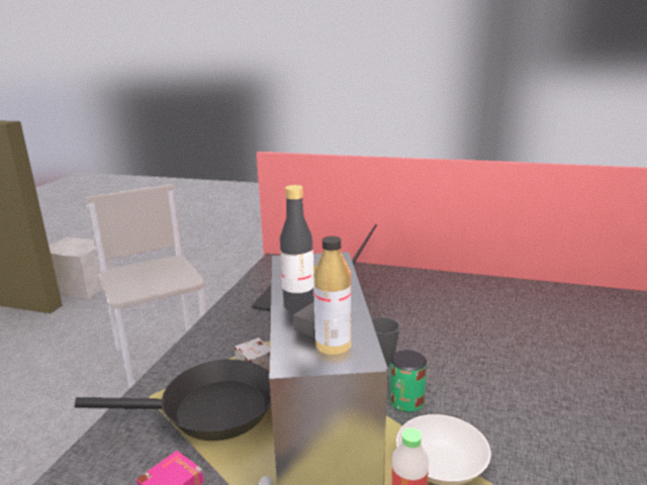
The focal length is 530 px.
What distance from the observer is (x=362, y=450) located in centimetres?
86.6

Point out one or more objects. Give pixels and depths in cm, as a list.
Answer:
- bowl (450,449): 101.2 cm
- can (407,380): 108.5 cm
- bottle (296,254): 94.7 cm

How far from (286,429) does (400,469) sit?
188mm

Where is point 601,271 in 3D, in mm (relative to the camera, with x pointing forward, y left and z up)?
(1624, -835, -87)

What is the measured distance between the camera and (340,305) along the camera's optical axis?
2.719 ft

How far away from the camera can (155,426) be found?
3.568 ft

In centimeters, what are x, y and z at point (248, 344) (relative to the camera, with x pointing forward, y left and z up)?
(129.2, 18.4, -24.7)

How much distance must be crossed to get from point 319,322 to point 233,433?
356mm

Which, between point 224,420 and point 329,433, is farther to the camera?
point 224,420

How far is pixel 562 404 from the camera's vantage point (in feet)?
3.720

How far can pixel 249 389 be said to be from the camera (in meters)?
1.191

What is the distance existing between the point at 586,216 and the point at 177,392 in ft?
4.058

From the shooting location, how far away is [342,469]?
0.877 metres

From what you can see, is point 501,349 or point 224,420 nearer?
point 224,420

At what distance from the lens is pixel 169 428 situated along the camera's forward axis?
1.081 m

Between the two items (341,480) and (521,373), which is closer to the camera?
(341,480)

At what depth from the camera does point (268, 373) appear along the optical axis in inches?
46.42

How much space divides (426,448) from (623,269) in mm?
963
